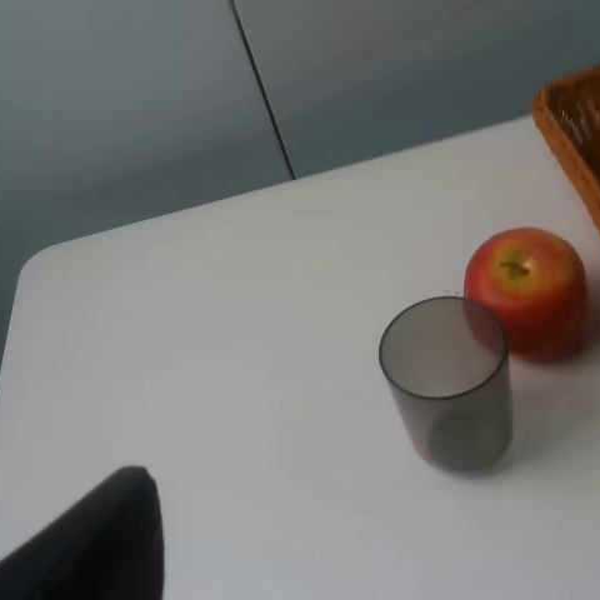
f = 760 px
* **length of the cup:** 10.6 centimeters.
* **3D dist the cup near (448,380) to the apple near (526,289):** 7.4 centimeters.
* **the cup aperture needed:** 6.3 centimeters.
